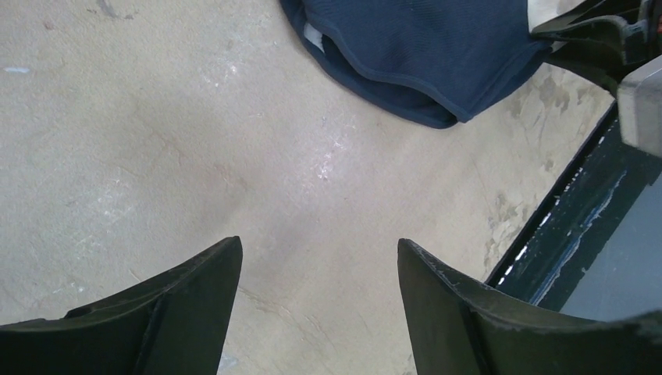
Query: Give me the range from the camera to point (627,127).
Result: 168 mm.
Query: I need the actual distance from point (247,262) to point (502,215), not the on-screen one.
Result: 250 mm.
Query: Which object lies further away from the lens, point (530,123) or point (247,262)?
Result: Point (530,123).
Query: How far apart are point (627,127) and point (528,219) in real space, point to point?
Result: 203 mm.
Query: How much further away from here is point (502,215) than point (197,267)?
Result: 231 mm.
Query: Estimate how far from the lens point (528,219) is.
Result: 352 mm.
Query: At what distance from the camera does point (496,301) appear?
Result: 79 mm.
